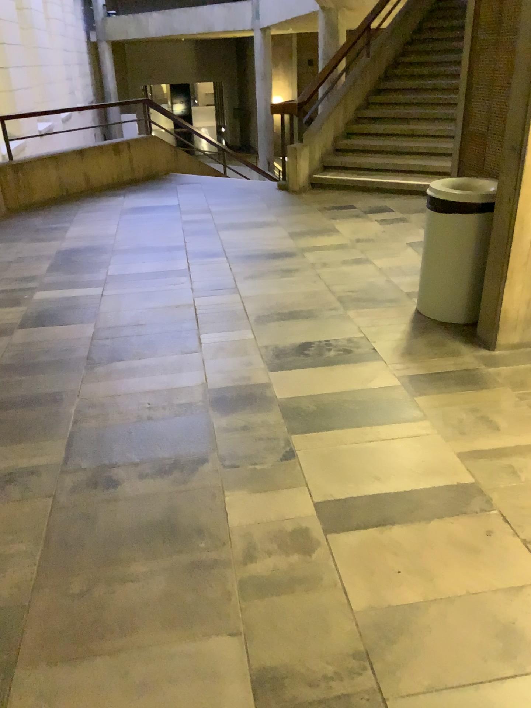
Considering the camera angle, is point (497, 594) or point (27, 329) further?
point (27, 329)

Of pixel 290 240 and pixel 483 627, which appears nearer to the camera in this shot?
pixel 483 627

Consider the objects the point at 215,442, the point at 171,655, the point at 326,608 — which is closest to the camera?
the point at 171,655

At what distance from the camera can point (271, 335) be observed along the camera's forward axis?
329 centimetres

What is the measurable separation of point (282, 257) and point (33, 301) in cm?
182

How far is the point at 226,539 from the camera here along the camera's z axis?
1.90m

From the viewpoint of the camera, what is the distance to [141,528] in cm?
196

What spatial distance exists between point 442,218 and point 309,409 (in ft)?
4.49

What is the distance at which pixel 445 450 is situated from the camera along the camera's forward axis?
7.47 ft

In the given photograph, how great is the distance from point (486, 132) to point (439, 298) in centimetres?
100

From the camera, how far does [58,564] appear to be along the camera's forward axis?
1827 mm

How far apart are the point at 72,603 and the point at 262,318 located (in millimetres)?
2096

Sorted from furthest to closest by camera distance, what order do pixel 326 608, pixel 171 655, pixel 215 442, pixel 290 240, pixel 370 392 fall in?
pixel 290 240 > pixel 370 392 > pixel 215 442 > pixel 326 608 > pixel 171 655

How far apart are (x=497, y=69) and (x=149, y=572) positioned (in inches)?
120

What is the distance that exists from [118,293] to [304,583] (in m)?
2.71

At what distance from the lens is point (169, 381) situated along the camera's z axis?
284 centimetres

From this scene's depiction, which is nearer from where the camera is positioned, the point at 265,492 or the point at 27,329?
the point at 265,492

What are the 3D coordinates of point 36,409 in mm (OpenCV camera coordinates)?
(-1041, 287, 2670)

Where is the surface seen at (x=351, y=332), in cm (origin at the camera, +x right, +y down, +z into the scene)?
(49, -8, 328)

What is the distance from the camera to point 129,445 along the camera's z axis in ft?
7.83

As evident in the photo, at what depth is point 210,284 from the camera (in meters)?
4.03

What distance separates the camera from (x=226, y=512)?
2012mm

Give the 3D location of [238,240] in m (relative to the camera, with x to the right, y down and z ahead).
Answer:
(-0.22, -0.89, 4.91)
